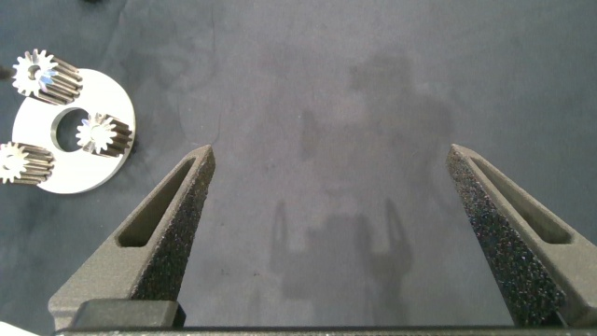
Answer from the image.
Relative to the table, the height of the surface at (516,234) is 21 centimeters.
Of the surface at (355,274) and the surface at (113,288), the surface at (355,274) is lower.
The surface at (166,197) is 21 centimeters above the table.
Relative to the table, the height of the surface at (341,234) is 0 centimeters.
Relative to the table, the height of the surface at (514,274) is 20 centimeters.
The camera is 30 centimeters above the table.
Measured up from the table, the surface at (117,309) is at 24 centimeters.
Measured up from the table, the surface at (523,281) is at 21 centimeters.
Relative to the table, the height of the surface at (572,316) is 22 centimeters.
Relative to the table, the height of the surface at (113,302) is 23 centimeters.
